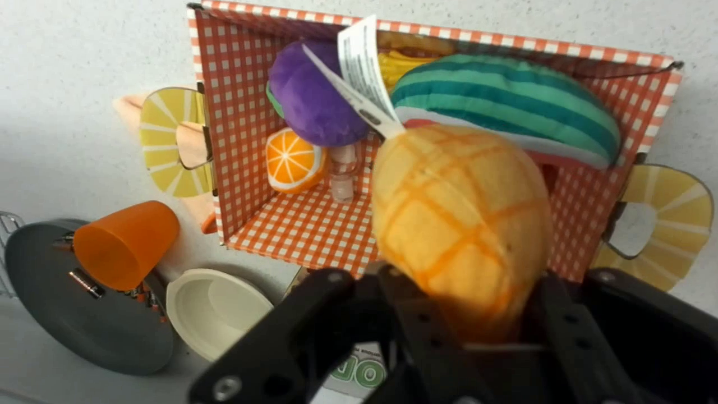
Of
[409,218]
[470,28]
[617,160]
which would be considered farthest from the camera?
[470,28]

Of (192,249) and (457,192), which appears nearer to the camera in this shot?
(457,192)

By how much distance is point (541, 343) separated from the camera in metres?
0.09

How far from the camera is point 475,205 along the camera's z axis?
114 millimetres

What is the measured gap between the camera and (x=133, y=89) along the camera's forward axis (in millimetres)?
394

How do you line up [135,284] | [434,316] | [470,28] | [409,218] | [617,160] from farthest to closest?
[135,284] > [470,28] > [617,160] > [409,218] > [434,316]

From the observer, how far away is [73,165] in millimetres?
460

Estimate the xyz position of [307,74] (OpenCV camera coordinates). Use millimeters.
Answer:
(-35, -84, 269)

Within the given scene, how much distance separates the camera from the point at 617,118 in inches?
9.24

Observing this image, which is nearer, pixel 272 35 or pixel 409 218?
pixel 409 218

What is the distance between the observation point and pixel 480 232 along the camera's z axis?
11.2cm

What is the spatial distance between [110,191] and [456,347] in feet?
1.60

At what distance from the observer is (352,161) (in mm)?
348

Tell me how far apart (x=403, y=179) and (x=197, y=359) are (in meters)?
0.54

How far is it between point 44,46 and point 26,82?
0.05 m

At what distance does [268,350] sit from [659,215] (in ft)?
0.72

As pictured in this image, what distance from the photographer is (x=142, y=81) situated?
387mm

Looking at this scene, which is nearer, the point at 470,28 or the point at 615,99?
the point at 615,99

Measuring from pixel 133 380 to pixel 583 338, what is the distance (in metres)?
0.64

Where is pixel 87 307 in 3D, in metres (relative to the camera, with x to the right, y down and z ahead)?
(-0.374, 0.144, 0.564)

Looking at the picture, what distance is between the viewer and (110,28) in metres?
0.37

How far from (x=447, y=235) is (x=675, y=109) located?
0.893 ft

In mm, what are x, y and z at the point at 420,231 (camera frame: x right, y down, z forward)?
(17, 8, 119)
